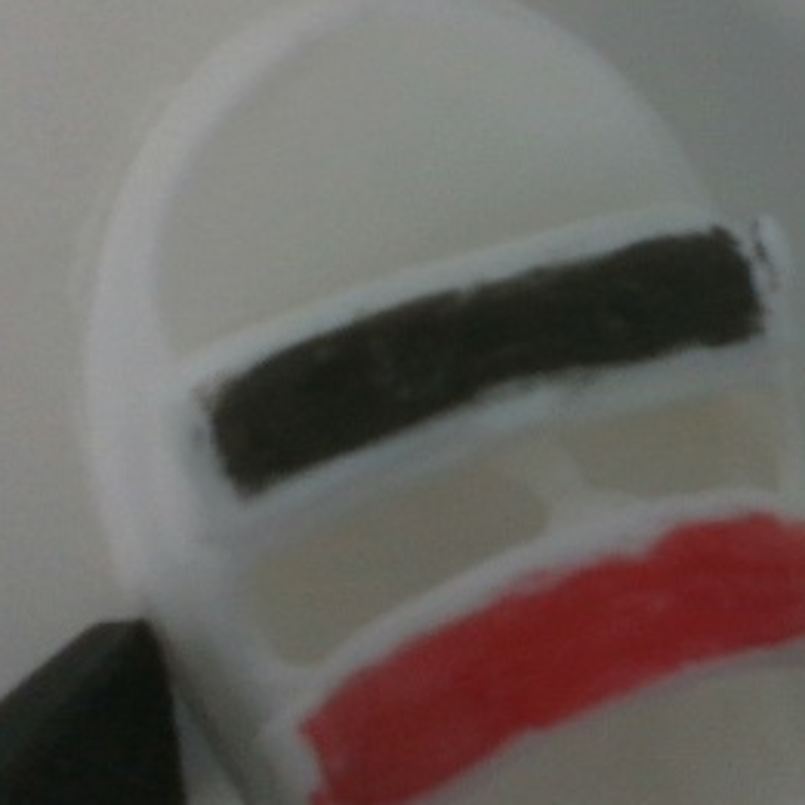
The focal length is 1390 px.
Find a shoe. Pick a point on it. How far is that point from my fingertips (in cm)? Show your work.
Where the fingertips would meet: at (611, 697), depth ≈ 11.9 cm
Shoe: at (491, 510), depth ≈ 10.0 cm
Ahead = object depth − fingertip depth = 10.0 − 11.9 = -1.9 cm
Right of the fingertips ≈ -0.9 cm
Down from the fingertips ≈ -1.8 cm
Straight-line distance = √(ahead² + right² + down²) = √((-1.9)² + (-0.9)² + (-1.8)²) = 2.8 cm
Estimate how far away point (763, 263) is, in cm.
13.5
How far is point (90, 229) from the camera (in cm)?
11.8
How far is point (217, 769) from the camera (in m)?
0.124
